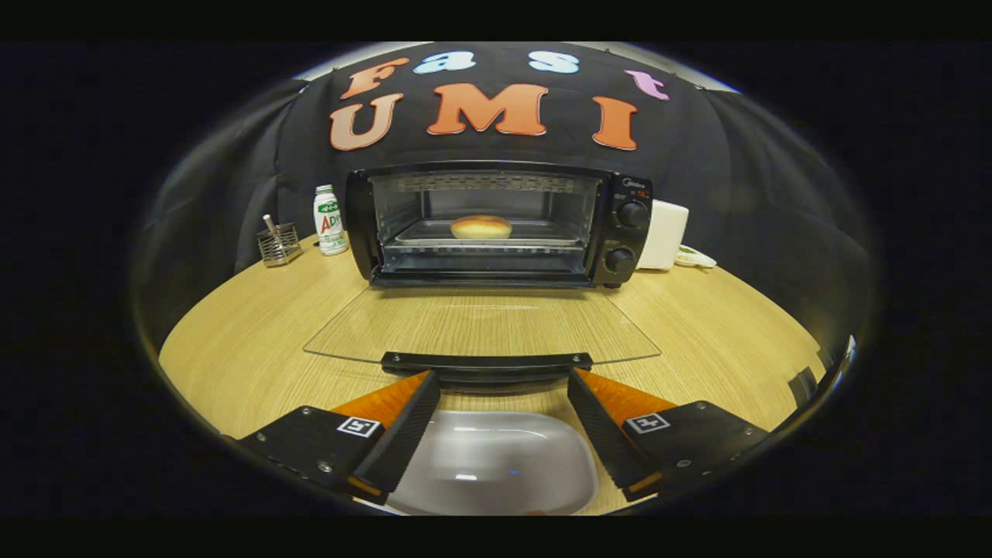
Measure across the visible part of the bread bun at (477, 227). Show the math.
Actual size ≈ 8.0 cm
Opposite edges: (449, 227), (511, 227)
Size in pixels = 511 - 449 = 62 px
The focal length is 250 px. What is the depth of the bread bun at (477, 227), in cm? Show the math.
Depth = focal length * actual size / size in pixels = 250 * 8.0 / 62 = 32.3 cm
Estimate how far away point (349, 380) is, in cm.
17.5
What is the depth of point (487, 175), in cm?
25.4
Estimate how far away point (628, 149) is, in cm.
61.1
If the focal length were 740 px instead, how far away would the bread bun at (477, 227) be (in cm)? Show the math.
Depth = focal length * actual size / size in pixels = 740 * 8.0 / 62 = 95.5 cm
